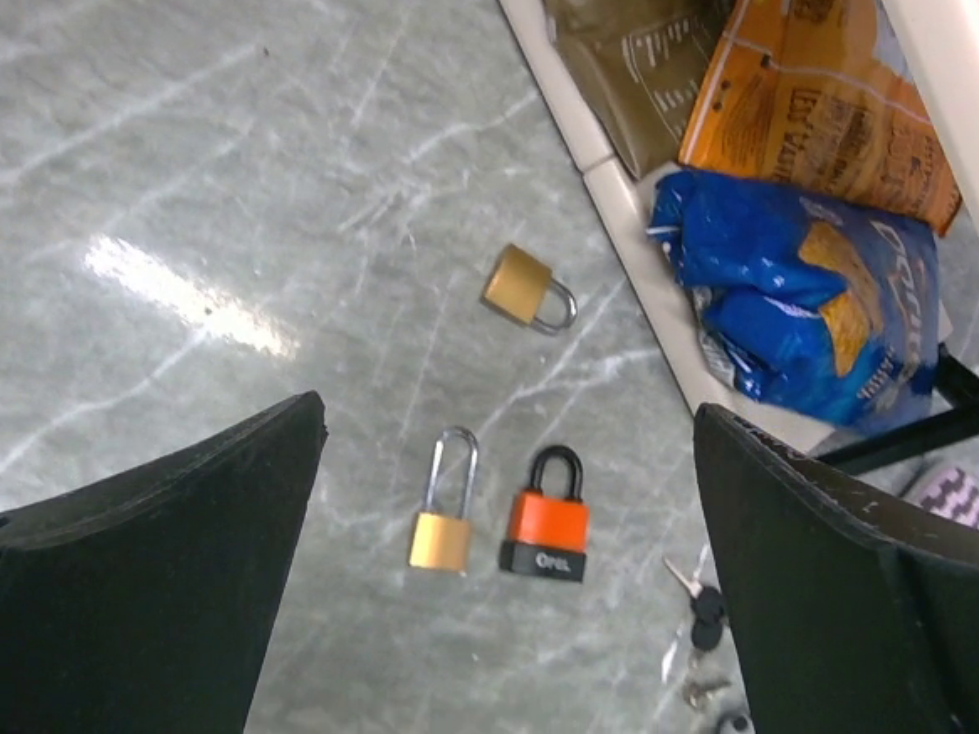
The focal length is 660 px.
Given a maximum fingertip travel of 500 mm, is the blue bag seen at column 813, row 288 within reach of the gripper? Write 1 for yes and 0 for no. 1
Up or down in the image: which way must the brass padlock seen at column 440, row 540 move to reach the blue bag seen at column 813, row 288? up
Tell me: which way should the gripper move sideways to line up with the orange padlock seen at column 544, row 545, left or right? right
Which side should the gripper move toward to increase its distance from the brass padlock seen at column 440, row 540? right
